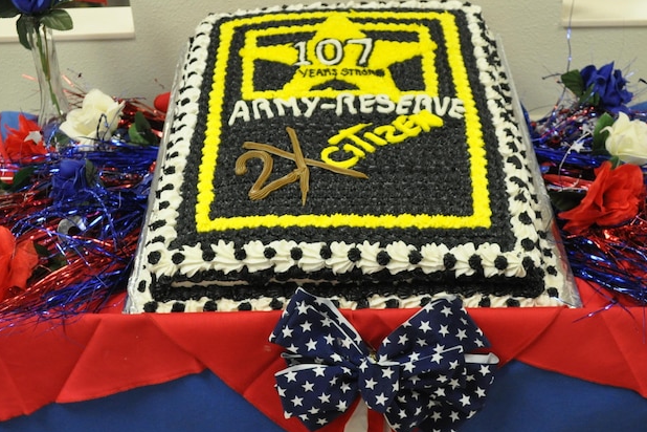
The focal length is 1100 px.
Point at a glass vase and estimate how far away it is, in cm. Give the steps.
Position in the image: (46, 78)
Edges: (36, 19), (51, 136)
Apparent span = √((51 − 36)² + (136 − 19)²) = 118 px
True span ≈ 16.4 cm
Depth = focal length × true span / apparent span = 1100 × 16.4 / 118 = 152.9 cm
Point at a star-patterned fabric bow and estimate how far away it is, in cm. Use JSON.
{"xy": [378, 422], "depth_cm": 123.3}
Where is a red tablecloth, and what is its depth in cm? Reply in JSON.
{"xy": [105, 352], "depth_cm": 122.2}
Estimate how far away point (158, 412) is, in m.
1.261
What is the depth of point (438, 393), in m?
1.176
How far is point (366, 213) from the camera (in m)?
1.226
